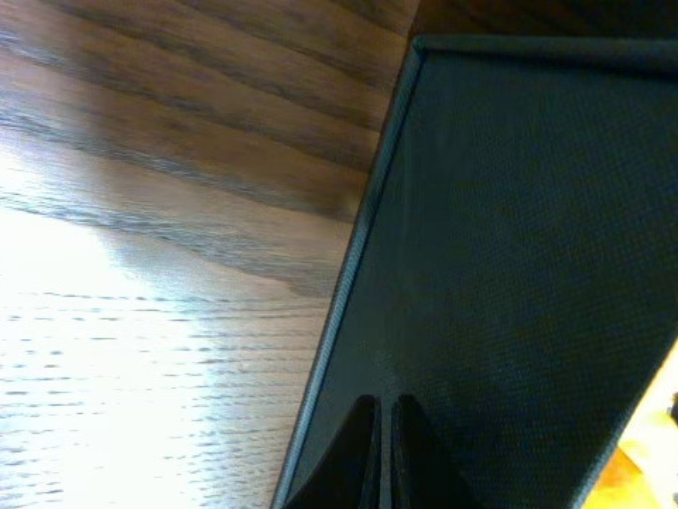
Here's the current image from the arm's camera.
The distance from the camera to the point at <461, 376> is 84 mm.
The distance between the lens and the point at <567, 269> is 67 mm.
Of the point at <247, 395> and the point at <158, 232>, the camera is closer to the point at <158, 232>.
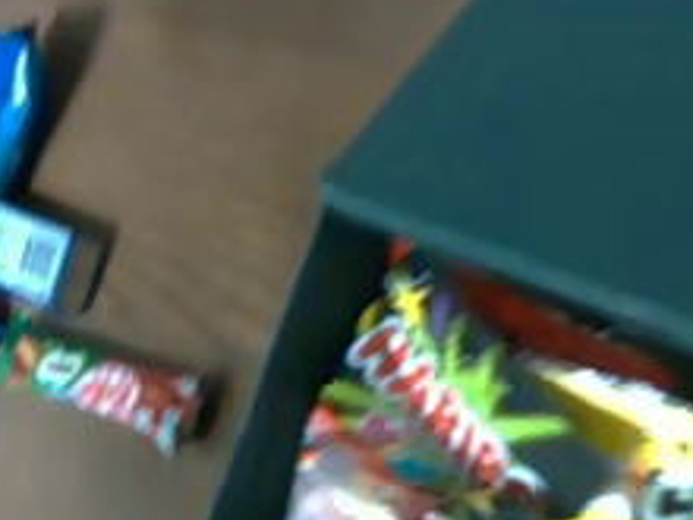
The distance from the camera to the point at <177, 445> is 464 mm.
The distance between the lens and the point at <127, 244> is 531 mm.
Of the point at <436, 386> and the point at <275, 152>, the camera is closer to the point at <436, 386>.
